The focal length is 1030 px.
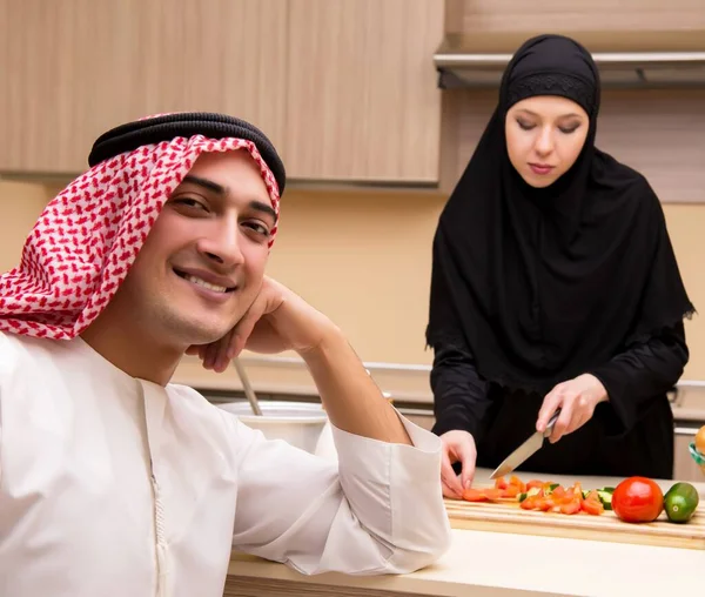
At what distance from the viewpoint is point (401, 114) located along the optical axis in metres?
3.12

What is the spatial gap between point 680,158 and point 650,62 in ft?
1.67

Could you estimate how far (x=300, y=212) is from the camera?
355 centimetres

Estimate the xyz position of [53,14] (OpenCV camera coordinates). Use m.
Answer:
(-0.97, -0.92, 3.33)

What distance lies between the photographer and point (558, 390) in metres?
1.71

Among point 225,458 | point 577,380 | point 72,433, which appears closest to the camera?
point 72,433

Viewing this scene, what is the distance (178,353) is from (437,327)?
36.0 inches

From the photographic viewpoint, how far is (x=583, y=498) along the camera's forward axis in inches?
58.2

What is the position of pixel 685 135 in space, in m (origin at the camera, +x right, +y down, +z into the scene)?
(1.03, -0.50, 3.19)

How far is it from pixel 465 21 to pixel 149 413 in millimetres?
2496

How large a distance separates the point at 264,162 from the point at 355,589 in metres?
0.51

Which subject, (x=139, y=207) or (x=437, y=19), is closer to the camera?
(x=139, y=207)

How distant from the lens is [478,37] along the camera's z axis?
3.12 m

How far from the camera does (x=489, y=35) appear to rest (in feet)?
10.2

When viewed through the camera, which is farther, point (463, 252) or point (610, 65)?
point (610, 65)

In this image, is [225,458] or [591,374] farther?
[591,374]

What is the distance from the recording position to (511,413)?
1947mm

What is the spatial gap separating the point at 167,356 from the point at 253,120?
223 cm

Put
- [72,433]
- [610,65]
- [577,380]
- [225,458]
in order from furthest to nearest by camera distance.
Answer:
[610,65] → [577,380] → [225,458] → [72,433]

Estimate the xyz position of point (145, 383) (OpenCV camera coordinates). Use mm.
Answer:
(-216, 89, 1074)

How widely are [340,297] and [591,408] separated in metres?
1.86

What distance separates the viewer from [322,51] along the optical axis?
10.4 feet

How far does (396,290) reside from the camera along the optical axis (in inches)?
136
